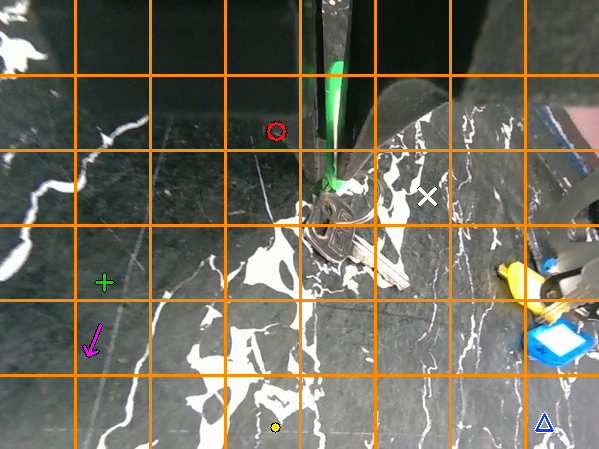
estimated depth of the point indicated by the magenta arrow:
91 mm
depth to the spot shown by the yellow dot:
113 mm
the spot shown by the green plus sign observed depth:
98 mm
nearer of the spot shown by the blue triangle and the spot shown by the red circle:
the spot shown by the red circle
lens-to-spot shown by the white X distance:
196 mm
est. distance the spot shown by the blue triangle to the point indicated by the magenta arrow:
209 mm
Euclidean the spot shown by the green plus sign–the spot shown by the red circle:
55 mm
